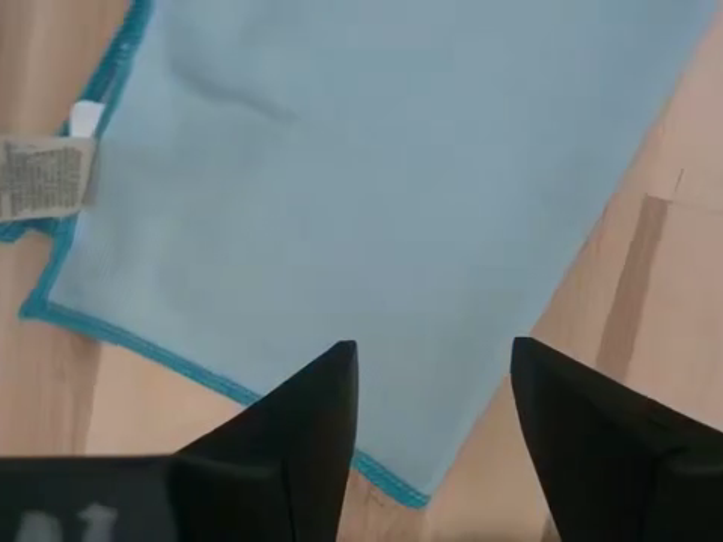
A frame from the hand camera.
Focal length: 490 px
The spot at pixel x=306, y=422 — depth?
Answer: 2.7 in
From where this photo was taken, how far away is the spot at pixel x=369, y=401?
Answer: 7.0 in
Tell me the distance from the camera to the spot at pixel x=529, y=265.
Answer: 6.5 in
